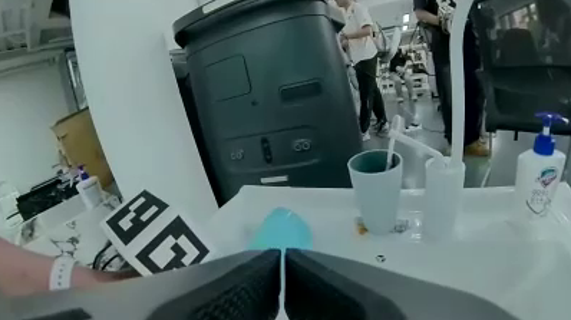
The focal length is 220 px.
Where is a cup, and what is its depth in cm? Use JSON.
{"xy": [375, 190], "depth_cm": 29.3}
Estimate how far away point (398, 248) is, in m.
0.300
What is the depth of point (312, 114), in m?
0.624
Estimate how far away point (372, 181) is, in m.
0.288
